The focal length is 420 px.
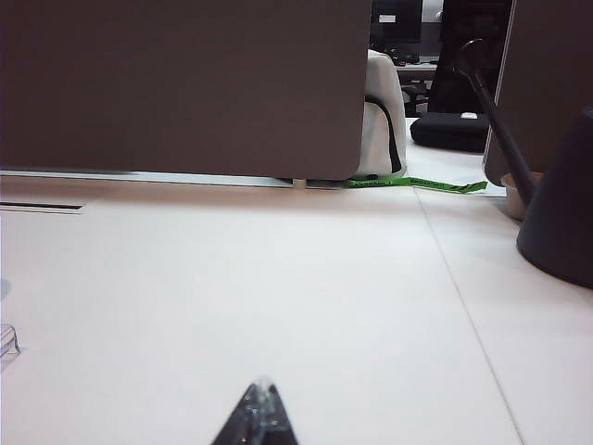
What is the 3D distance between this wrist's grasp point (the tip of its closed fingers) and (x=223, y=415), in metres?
0.23

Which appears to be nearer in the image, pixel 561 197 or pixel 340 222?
pixel 561 197

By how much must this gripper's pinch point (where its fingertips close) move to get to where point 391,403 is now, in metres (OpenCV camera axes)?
(0.074, 0.094, 0.210)

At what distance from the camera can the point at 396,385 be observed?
321 mm

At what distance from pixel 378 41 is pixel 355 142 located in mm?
3411

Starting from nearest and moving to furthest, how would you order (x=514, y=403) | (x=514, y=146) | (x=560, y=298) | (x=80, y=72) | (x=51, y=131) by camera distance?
(x=514, y=403)
(x=560, y=298)
(x=514, y=146)
(x=80, y=72)
(x=51, y=131)

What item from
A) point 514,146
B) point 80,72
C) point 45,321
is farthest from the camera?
point 80,72

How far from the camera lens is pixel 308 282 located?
45.5cm

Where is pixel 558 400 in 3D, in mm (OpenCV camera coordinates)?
(189, 132, 311)

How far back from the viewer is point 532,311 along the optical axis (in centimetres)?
41.1

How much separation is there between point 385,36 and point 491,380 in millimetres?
3836

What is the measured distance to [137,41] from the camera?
64.1 centimetres

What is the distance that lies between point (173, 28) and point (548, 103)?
1.847 feet

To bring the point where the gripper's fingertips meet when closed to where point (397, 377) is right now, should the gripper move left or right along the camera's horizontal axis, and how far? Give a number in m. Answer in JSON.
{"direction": "right", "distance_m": 0.084}

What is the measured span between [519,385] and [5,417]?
1.224ft

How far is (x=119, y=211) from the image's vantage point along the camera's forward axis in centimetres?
62.6

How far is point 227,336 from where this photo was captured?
1.215 feet

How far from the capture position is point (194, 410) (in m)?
0.30

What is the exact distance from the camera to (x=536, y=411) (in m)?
0.30

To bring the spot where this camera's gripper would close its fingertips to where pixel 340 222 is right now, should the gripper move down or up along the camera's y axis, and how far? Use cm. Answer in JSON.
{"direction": "up", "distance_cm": 3.6}

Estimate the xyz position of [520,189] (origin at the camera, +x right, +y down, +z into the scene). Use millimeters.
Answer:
(289, -42, 560)

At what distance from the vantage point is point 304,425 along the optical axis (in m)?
0.29

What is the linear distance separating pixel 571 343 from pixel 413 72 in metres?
3.46

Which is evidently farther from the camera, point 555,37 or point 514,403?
point 555,37

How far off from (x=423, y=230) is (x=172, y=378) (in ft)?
1.26

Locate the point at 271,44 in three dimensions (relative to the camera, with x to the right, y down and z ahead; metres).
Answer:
(-0.046, -0.261, 0.626)

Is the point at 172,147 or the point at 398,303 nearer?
the point at 398,303
